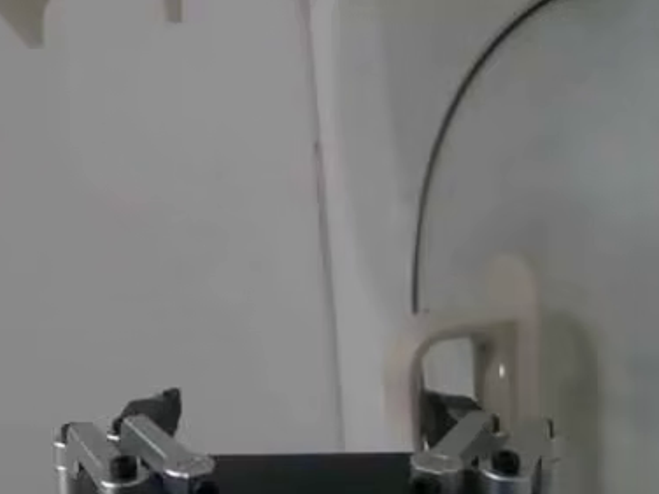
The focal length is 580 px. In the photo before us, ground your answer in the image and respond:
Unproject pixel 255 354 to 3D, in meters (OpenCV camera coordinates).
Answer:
(-0.074, 0.106, 0.558)

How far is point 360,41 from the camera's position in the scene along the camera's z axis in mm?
407

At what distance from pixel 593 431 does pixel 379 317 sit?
228mm

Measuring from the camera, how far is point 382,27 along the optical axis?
14.34 inches

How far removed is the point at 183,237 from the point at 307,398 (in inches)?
7.98

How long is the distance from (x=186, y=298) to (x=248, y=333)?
69 millimetres

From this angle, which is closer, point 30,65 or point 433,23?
point 433,23

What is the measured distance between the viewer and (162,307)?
20.97 inches

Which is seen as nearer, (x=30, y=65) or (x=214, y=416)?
(x=30, y=65)

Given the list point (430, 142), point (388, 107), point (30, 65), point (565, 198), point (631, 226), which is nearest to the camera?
point (631, 226)

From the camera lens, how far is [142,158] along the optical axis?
1.708 ft

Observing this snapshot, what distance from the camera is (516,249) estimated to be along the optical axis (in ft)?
0.84

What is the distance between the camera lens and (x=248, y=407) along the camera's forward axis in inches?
22.03

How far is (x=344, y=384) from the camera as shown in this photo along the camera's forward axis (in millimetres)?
552

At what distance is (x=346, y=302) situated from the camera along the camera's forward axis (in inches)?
20.51

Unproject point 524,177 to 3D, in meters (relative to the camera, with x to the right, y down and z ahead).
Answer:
(0.075, -0.027, 0.234)

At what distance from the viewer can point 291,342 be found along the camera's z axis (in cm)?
56.7

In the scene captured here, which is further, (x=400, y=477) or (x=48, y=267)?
(x=48, y=267)

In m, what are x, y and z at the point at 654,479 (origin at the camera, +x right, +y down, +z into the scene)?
(0.099, 0.071, 0.185)

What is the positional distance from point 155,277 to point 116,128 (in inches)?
5.58

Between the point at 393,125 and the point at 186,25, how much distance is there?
0.27 metres

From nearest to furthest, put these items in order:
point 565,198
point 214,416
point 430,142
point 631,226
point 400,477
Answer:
1. point 400,477
2. point 631,226
3. point 565,198
4. point 430,142
5. point 214,416

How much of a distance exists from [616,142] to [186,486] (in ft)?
0.53
